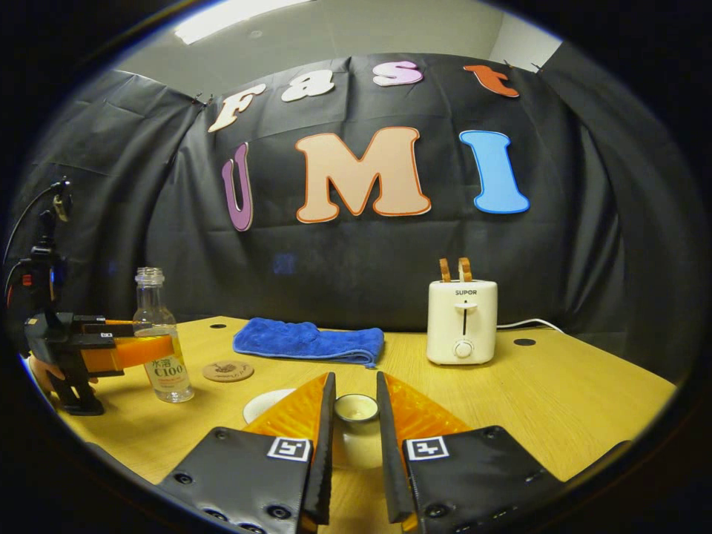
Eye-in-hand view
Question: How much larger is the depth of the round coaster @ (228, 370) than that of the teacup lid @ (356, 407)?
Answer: Estimated 22.3 centimeters.

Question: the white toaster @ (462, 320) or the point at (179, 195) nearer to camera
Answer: It looks like the white toaster @ (462, 320) is nearer.

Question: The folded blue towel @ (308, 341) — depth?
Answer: The depth is 48.2 centimeters.

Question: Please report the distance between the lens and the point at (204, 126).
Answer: Close to 78.5 centimeters.

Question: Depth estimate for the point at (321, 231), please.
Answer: 68.3 centimeters from the camera.

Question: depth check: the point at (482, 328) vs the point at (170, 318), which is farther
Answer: The more distant is the point at (482, 328).

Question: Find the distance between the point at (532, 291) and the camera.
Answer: It's about 51.8 centimeters away.

